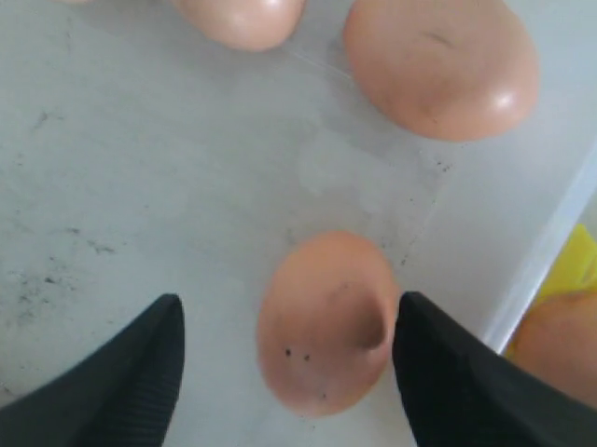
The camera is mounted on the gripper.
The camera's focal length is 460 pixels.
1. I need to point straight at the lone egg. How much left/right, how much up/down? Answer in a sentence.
Pointing the fingers straight at the lone egg calls for a shift of 7 mm right and 4 mm up.
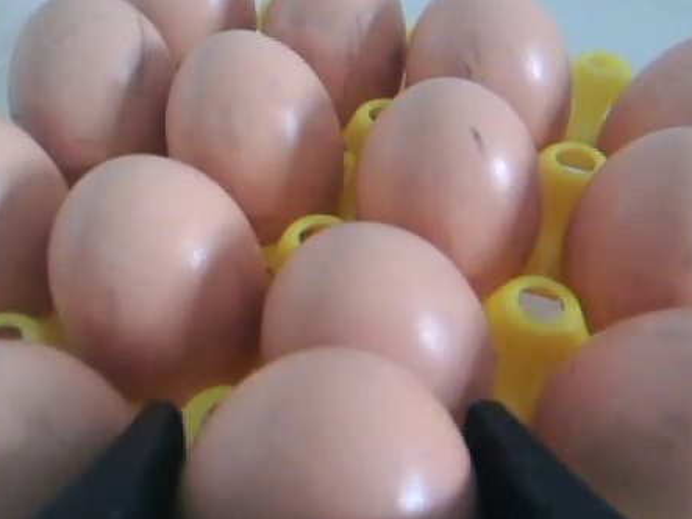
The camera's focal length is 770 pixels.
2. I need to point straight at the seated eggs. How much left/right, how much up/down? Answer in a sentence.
Pointing the fingers straight at the seated eggs calls for a shift of 7 mm right and 23 mm up.
